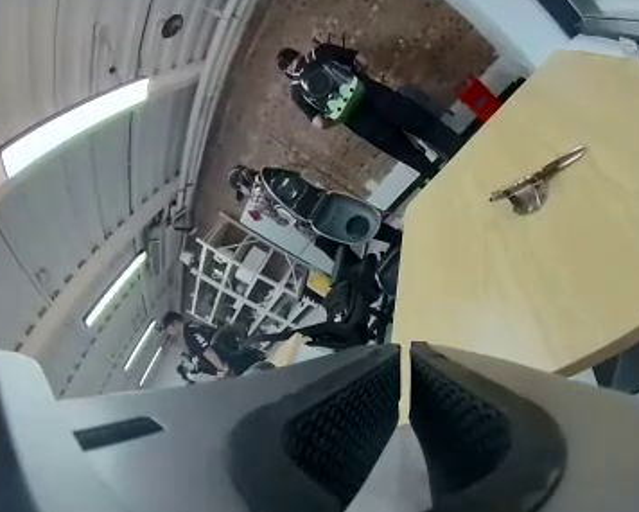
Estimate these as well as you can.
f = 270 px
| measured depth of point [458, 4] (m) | 1.26 |
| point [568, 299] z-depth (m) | 0.20 |
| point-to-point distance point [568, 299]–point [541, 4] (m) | 1.63 |
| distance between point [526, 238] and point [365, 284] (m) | 1.32 |
